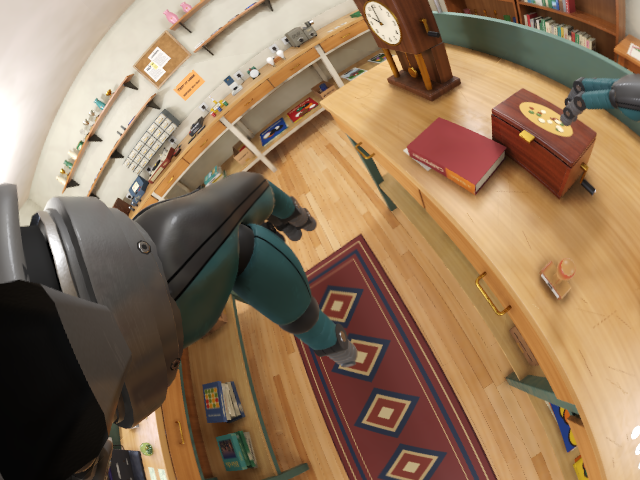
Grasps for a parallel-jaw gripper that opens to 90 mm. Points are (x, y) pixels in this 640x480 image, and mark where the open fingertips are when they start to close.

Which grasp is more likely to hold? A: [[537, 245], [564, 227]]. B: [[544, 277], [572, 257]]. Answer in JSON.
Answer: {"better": "B", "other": "misses"}

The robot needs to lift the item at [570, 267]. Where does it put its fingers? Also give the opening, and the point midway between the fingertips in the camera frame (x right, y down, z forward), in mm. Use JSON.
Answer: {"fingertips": [[552, 260], [571, 286]], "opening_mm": 52, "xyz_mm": [359, 50, 232]}

